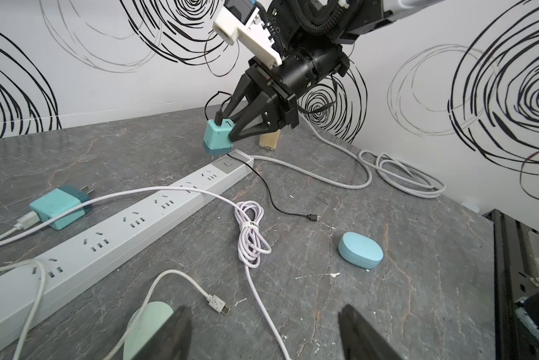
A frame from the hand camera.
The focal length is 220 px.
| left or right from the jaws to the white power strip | left |
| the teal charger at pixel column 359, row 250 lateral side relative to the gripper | right |
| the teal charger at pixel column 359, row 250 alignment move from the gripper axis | 0.13 meters right, 0.13 meters down |
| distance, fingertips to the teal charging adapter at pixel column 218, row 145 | 0.27 meters |
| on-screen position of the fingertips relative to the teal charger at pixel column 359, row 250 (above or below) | below |
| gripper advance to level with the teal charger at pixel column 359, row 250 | 0.18 meters |
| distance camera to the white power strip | 0.23 meters |
